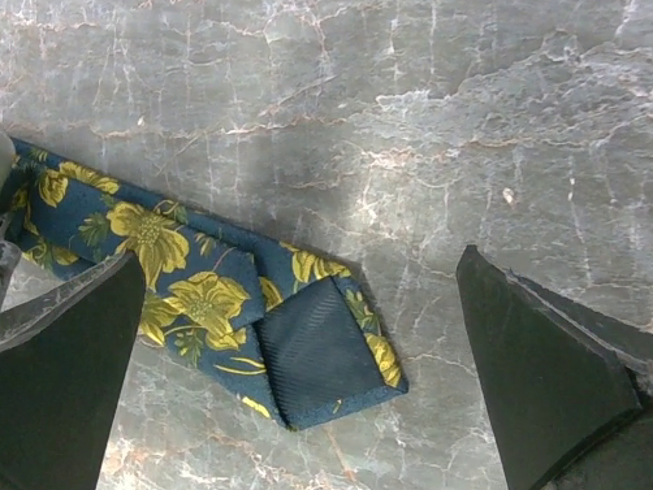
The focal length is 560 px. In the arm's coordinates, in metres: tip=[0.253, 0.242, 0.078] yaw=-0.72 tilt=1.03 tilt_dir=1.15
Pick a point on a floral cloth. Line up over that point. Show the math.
Floral cloth: at (256, 308)
Going straight down, the gripper lands at: (382, 258)
Offset right in the image ≈ -0.045 m
Offset up in the image ≈ -0.020 m
Image right, in the arm's axes = (cos(yaw), sin(yaw)) = (cos(-0.72), sin(-0.72)) = (0.752, -0.659)
Image up, in the arm's axes = (-sin(yaw), cos(yaw)) = (0.659, 0.752)
Move = offset right × image right + offset up × image up = -0.045 × (0.752, -0.659) + (-0.020) × (0.659, 0.752) = (-0.047, 0.015) m
Goal = tip + move = (0.253, 0.242) + (-0.047, 0.015) = (0.206, 0.257) m
Distance to move = √((-0.047)² + 0.015²) = 0.049 m
Lined up before moving (within 0.02 m)? 0.049 ≥ 0.02, so no
